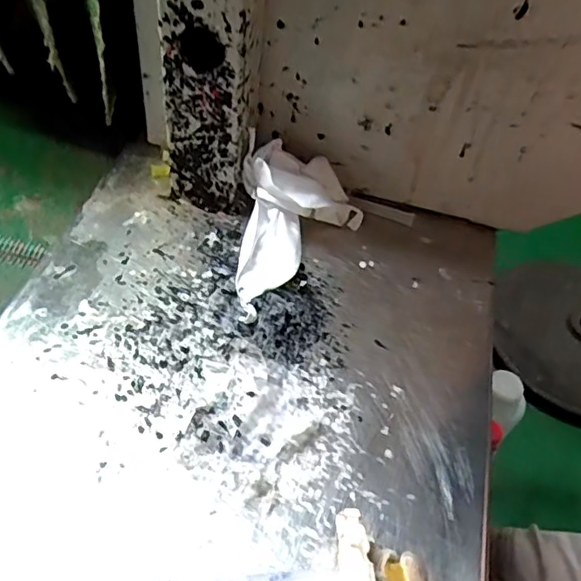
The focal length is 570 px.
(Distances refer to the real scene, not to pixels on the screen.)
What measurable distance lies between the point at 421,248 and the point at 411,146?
58 millimetres

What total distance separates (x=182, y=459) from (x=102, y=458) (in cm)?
3.2

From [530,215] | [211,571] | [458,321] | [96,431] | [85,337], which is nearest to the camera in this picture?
[211,571]

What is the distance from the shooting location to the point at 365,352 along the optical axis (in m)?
0.284

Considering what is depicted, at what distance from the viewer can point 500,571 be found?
0.384 m

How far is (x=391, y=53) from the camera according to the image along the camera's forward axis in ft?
0.931

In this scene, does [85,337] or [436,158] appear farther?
[436,158]

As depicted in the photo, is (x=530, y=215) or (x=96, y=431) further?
(x=530, y=215)

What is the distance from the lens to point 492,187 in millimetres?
328

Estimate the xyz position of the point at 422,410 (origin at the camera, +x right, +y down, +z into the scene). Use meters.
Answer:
(0.062, 0.056, 0.267)

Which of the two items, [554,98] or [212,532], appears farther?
[554,98]

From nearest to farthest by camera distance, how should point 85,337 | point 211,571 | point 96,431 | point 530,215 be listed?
point 211,571, point 96,431, point 85,337, point 530,215

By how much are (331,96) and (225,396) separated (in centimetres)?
17.0

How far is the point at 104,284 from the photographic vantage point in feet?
0.960

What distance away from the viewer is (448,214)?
1.152ft

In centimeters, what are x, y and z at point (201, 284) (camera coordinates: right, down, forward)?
(-4.6, -0.3, 29.9)

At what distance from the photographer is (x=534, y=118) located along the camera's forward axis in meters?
0.291

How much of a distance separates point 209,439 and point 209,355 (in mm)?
45

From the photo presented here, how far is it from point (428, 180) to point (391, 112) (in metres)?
0.049

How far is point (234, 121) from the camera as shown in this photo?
290 millimetres

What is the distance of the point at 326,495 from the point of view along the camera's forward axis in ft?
0.775

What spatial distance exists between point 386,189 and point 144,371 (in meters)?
0.179

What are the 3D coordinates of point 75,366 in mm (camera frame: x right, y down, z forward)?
(-97, 34, 260)
